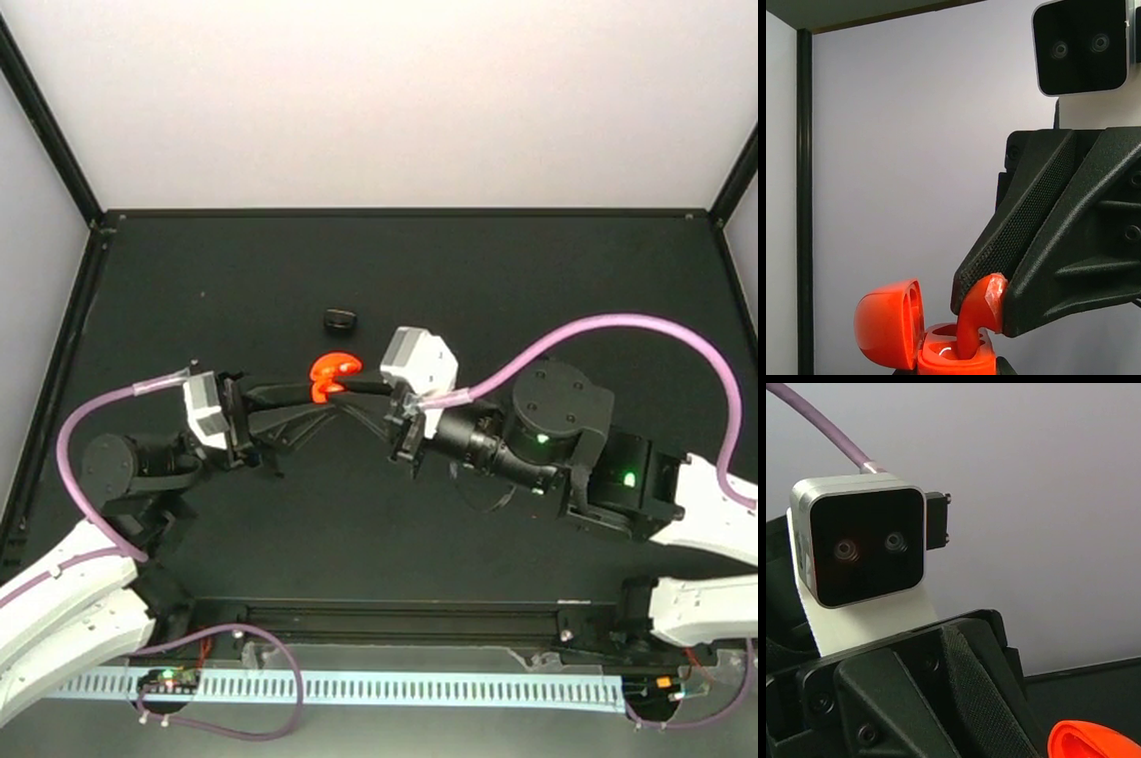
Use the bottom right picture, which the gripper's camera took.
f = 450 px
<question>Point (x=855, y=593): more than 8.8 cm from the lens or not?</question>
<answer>yes</answer>
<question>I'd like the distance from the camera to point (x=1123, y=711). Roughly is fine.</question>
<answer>71 cm</answer>
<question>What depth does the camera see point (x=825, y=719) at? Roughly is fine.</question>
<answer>15 cm</answer>
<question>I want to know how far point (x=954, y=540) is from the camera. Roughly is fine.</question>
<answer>68 cm</answer>
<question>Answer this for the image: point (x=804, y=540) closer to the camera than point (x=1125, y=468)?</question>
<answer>yes</answer>
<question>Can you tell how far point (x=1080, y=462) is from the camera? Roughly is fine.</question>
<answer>67 cm</answer>
